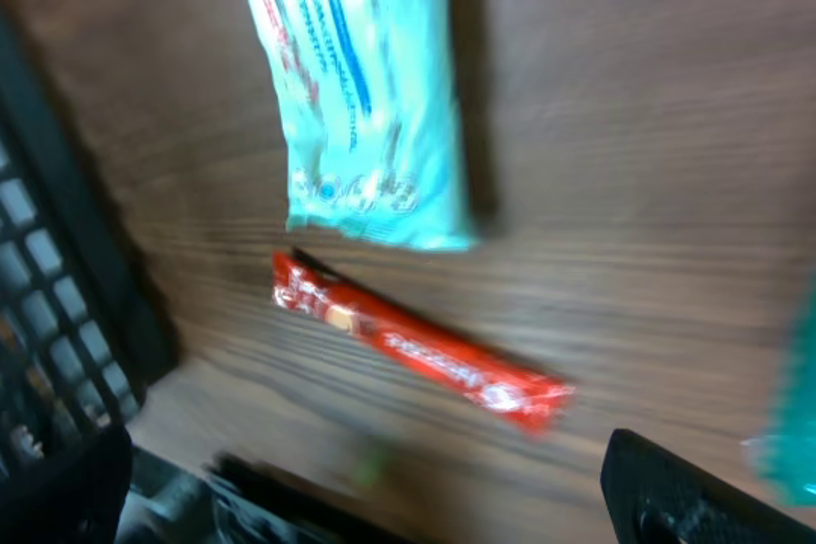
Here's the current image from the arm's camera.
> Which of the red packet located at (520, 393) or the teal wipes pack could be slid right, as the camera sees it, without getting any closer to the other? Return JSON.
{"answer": "the red packet"}
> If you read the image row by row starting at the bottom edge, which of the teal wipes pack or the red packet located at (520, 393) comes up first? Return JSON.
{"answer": "the red packet"}
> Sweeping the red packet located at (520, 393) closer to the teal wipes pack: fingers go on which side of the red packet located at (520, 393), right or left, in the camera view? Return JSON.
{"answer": "right"}
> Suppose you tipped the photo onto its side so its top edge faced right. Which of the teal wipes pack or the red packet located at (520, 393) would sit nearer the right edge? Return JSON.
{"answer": "the teal wipes pack"}
